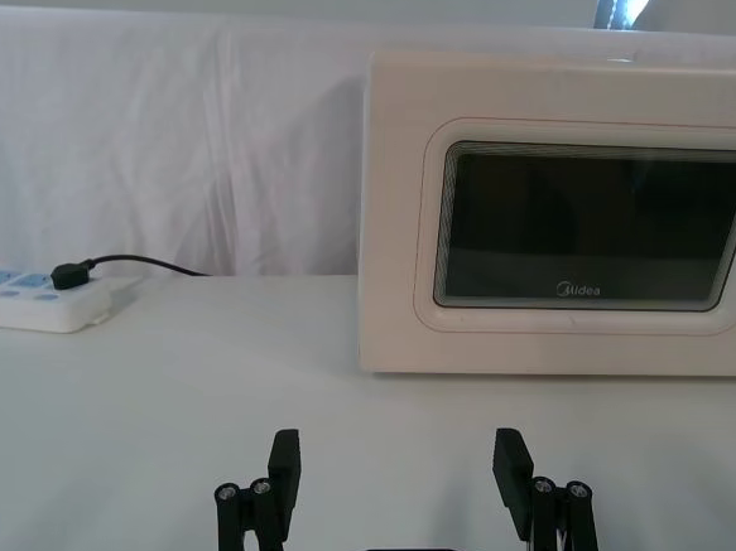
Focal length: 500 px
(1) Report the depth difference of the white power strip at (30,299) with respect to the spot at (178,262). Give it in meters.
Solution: -0.201 m
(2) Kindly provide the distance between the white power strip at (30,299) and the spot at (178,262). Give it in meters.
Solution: 0.217 m
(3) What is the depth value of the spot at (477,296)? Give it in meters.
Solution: 0.380 m
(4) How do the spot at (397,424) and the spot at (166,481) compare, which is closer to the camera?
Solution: The spot at (166,481)
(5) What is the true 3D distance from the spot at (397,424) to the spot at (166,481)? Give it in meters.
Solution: 0.158 m
